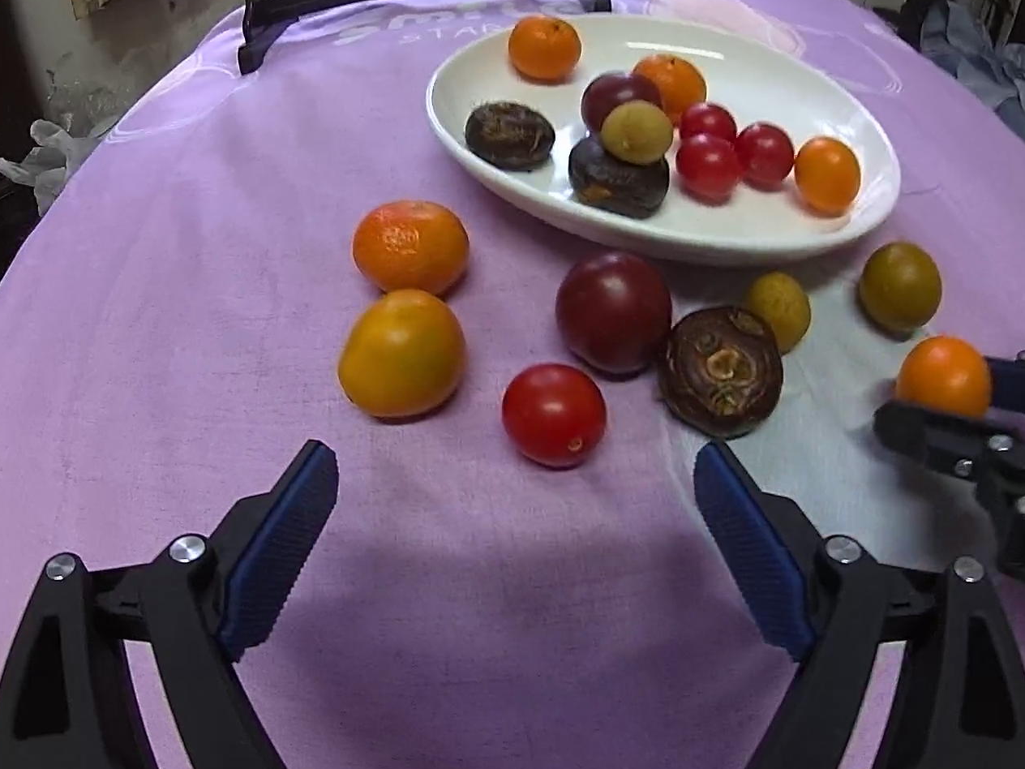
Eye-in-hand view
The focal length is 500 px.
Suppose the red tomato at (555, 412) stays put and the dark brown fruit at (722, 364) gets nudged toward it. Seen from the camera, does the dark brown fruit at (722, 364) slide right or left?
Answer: Left
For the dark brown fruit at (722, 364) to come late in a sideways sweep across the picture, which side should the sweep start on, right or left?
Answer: Left
